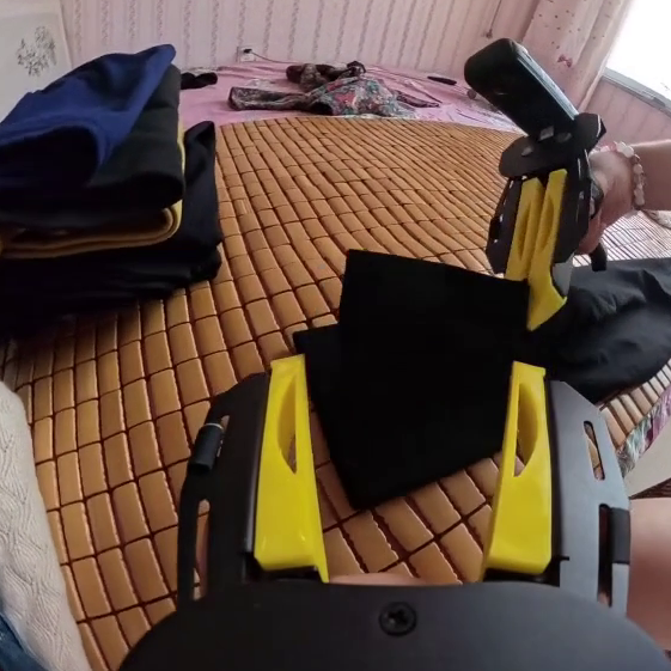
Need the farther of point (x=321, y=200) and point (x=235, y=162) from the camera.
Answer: Point (x=235, y=162).
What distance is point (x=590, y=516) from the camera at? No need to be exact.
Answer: 5 cm.
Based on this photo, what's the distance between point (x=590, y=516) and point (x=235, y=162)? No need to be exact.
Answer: 64 cm.
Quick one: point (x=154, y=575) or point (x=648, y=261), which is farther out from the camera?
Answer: Point (x=648, y=261).
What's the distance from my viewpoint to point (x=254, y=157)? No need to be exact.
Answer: 55 cm.
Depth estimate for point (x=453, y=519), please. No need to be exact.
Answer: 20 cm.
